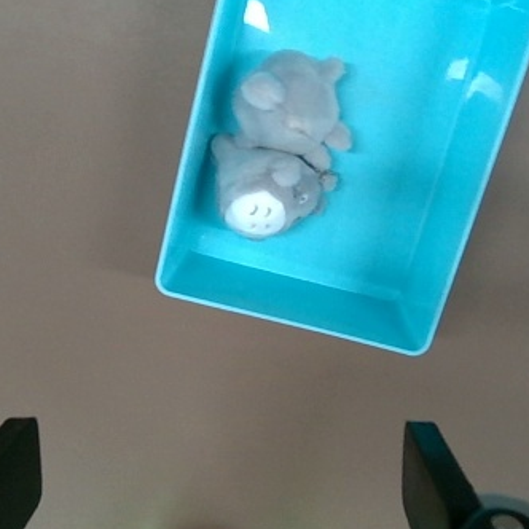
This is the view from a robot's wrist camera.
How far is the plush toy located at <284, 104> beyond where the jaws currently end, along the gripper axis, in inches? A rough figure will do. about 15in
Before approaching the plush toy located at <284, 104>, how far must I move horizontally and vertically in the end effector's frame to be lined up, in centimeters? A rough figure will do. right 3cm and up 13cm
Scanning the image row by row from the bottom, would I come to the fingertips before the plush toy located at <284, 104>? yes
